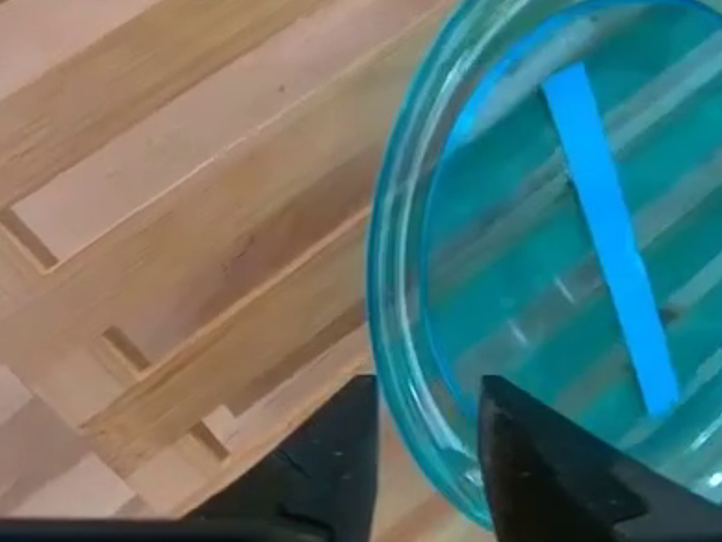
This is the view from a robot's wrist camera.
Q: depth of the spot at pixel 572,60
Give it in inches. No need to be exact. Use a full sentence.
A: Along the camera's viewing axis, the spot at pixel 572,60 is 5in out.
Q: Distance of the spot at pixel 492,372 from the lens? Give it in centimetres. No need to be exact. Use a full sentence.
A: From where the picture was taken, the spot at pixel 492,372 is about 14cm away.
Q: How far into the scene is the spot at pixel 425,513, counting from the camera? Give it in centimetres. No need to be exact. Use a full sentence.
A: The spot at pixel 425,513 sits 15cm from the camera.
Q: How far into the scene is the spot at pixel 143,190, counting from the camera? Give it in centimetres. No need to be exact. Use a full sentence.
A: Relative to the camera, the spot at pixel 143,190 sits at a depth of 11cm.
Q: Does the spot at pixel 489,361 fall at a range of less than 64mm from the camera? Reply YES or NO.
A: NO
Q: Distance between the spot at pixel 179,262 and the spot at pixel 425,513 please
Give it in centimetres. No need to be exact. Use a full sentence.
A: The segment joining the spot at pixel 179,262 and the spot at pixel 425,513 has a length of 9cm.
